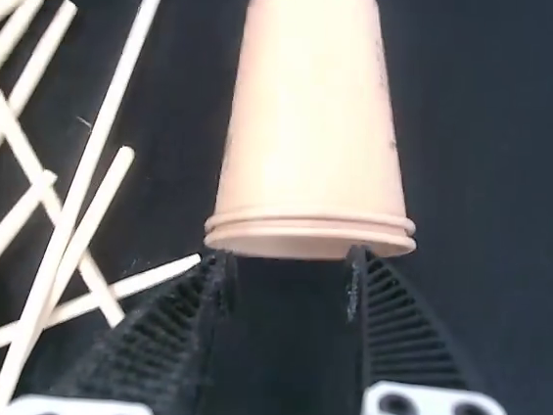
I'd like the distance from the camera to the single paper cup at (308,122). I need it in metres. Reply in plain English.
The single paper cup at (308,122) has a depth from the camera of 0.132 m.
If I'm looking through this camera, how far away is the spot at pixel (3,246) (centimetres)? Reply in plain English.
From the viewpoint of this photo, the spot at pixel (3,246) is 15.0 cm away.
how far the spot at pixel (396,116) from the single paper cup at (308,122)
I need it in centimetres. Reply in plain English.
The vector from the spot at pixel (396,116) to the single paper cup at (308,122) has a length of 10.0 cm.
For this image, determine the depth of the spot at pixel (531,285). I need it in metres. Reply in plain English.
The range from the camera to the spot at pixel (531,285) is 0.231 m.
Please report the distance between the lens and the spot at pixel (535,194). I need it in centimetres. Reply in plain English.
Seen from the camera, the spot at pixel (535,194) lies at a depth of 23.5 cm.
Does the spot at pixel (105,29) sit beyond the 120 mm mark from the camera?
Yes
